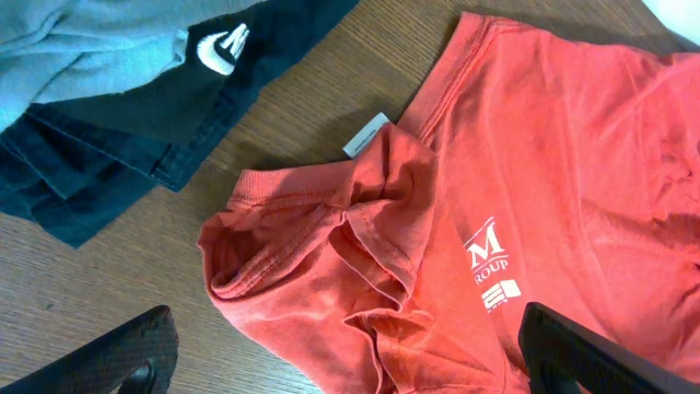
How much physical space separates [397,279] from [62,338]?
17.9 centimetres

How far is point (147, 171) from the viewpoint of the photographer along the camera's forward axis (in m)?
0.16

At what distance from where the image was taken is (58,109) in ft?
0.47

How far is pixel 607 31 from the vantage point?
257 millimetres

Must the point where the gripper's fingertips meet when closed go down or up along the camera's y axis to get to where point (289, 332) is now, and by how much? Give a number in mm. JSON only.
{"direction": "down", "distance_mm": 47}

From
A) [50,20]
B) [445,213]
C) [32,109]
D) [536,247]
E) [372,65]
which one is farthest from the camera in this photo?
[536,247]

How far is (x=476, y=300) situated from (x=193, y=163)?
198 mm

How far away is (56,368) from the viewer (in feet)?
0.20

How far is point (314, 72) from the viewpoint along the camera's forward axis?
0.20 meters

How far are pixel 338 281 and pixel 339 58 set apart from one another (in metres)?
0.13

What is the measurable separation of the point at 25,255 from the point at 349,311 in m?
0.17

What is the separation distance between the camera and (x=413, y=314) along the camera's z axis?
0.760 feet

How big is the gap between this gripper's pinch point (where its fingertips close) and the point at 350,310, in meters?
0.13

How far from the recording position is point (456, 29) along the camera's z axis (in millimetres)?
217

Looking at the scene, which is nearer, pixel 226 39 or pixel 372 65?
pixel 226 39

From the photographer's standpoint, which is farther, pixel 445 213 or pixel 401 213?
pixel 445 213

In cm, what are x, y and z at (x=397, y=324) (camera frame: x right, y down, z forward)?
(3.1, 8.3, 23.1)

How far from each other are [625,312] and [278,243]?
316mm

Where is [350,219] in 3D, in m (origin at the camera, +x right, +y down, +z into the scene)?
(0.000, 0.012, 0.187)

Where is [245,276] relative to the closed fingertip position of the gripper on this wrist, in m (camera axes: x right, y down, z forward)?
(-0.050, 0.005, 0.077)

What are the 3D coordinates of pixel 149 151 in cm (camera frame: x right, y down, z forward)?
(-8.9, -2.0, 15.7)

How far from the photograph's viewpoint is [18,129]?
0.14 m

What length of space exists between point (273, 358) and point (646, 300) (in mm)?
330

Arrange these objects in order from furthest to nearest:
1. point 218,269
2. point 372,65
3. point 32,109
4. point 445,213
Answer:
point 445,213 > point 372,65 > point 218,269 > point 32,109

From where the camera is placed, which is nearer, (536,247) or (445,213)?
(445,213)

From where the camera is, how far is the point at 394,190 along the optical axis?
20.6cm

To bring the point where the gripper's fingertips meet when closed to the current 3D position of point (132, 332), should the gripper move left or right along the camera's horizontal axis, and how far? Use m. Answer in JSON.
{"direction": "left", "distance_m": 0.046}
